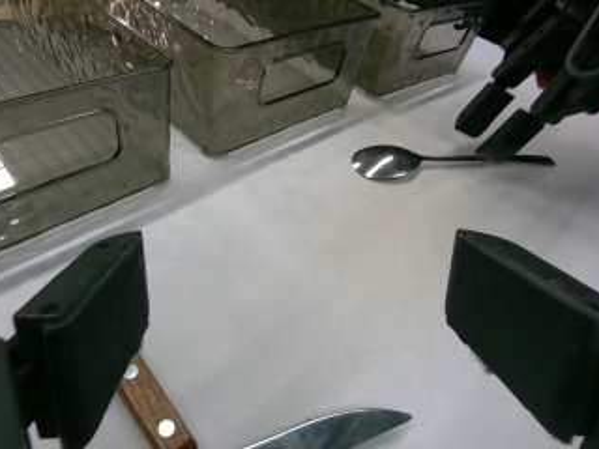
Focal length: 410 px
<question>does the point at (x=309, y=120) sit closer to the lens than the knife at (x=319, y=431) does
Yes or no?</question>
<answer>No.</answer>
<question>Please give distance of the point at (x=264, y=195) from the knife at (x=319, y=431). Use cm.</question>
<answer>14.3</answer>
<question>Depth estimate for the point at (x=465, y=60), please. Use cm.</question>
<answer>48.8</answer>
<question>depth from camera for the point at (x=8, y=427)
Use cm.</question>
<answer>4.4</answer>
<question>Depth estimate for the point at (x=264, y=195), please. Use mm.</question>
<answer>258</answer>
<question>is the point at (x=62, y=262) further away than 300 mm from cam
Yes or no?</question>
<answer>No.</answer>
